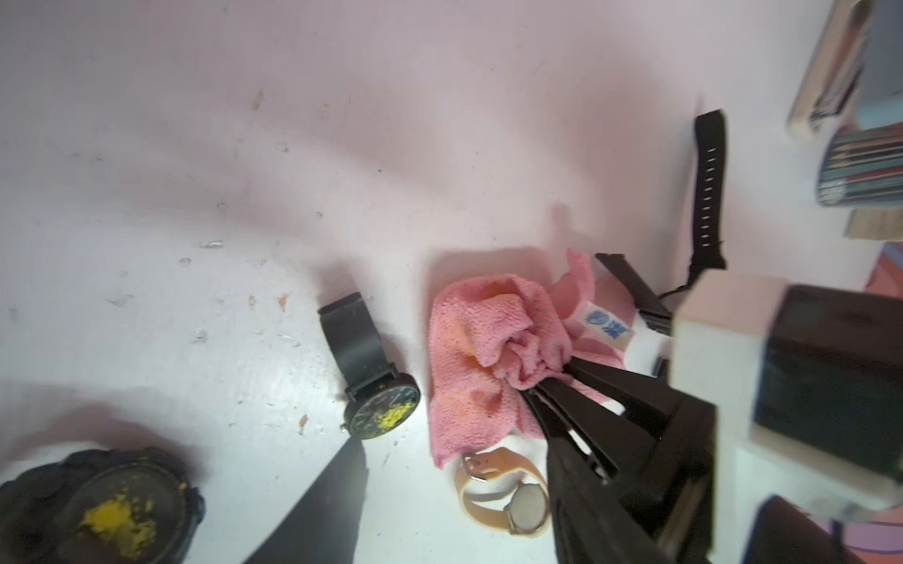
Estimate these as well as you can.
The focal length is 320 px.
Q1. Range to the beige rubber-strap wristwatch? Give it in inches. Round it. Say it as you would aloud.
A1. Nine inches.

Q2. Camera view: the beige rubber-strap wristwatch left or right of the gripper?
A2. Right.

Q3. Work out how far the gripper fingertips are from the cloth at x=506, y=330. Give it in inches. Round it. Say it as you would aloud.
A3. Three inches.

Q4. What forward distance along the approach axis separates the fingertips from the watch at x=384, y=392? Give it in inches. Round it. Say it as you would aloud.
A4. Two inches.

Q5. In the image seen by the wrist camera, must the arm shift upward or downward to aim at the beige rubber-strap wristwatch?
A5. Down.

